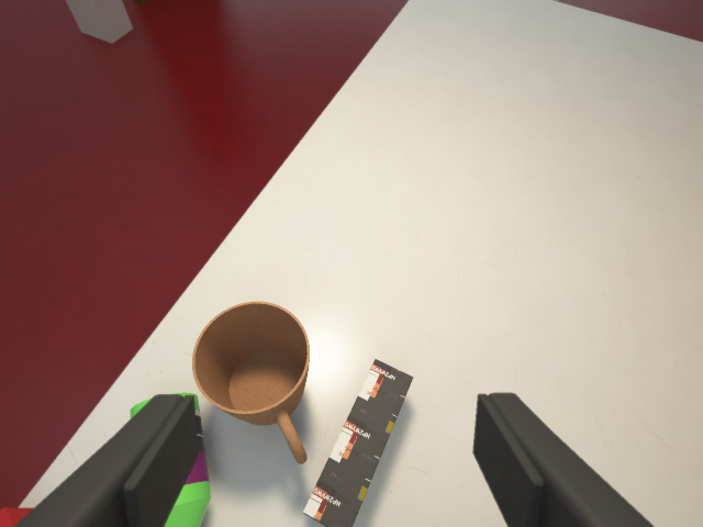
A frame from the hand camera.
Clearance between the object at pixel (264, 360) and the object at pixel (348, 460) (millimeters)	16 mm
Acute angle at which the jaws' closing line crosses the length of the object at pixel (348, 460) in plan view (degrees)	63°
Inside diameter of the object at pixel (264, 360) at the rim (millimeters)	90 mm
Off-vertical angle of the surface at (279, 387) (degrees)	90°
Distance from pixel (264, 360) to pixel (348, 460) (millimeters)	140 mm
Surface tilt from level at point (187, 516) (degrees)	49°
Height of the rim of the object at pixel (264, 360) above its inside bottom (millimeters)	97 mm
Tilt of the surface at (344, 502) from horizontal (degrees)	0°
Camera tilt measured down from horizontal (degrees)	59°
